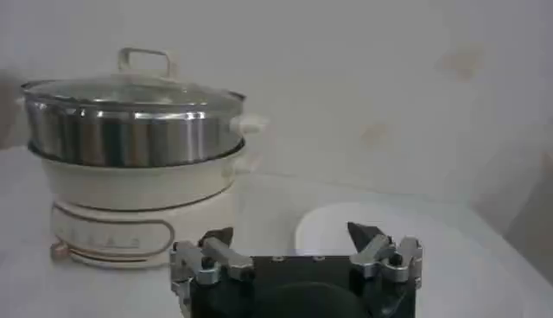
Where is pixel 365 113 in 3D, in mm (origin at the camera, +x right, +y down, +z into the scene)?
(203, -115, 655)

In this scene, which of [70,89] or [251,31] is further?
[251,31]

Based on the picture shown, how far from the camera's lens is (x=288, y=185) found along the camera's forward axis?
2.260ft

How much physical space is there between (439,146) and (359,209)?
26.8cm

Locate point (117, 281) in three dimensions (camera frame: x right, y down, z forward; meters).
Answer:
(-0.208, 0.153, 0.361)

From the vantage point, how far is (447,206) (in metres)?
0.678

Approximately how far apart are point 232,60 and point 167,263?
0.480 metres

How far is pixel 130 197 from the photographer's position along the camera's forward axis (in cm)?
33.4

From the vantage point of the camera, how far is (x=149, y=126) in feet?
1.004

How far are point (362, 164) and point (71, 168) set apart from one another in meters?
0.582

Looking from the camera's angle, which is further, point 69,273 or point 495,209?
point 495,209

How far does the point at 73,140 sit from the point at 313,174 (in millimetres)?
526

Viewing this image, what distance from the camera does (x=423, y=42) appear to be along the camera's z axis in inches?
23.23

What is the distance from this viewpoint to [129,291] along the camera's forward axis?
0.346 m

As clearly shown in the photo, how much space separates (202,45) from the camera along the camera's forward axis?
26.42 inches

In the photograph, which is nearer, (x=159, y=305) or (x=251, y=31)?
(x=159, y=305)

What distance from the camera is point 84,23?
70.9 centimetres
